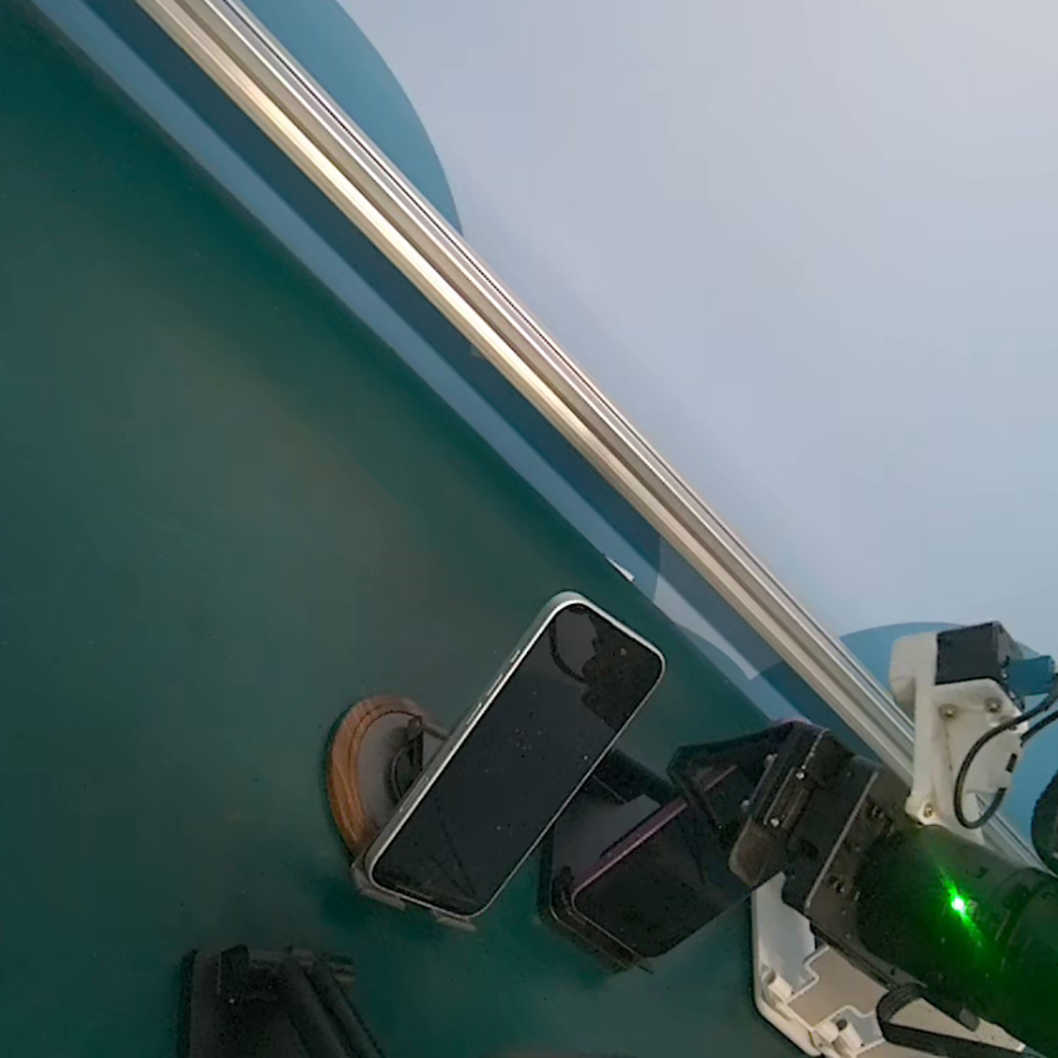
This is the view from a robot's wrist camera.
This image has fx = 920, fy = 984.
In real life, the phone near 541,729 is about one hundred forty-five millimetres long.
